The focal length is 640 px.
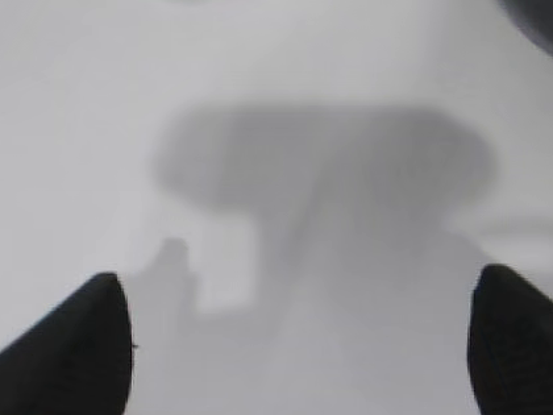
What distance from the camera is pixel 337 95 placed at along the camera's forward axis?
161 millimetres

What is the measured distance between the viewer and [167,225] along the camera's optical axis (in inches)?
6.02

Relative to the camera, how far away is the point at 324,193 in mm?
153

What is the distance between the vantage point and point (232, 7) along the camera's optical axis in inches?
6.71

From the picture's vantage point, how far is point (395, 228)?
0.15m

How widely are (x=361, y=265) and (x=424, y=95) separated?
4.7cm

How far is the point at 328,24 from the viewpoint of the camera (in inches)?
6.61

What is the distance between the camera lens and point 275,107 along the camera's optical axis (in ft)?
0.53

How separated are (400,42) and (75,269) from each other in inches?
3.84

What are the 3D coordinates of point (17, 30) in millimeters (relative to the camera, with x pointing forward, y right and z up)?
(170, -67, 46)

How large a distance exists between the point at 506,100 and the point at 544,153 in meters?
0.02

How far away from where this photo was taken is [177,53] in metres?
0.17

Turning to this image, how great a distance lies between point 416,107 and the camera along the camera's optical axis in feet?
0.52

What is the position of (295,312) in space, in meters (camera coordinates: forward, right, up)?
(0.146, 0.004, -0.024)

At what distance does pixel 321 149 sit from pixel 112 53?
5.9 centimetres

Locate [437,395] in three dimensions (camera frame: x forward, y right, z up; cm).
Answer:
(14.0, 3.5, -4.1)

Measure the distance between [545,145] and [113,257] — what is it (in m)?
0.11

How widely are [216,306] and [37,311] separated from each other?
0.131ft
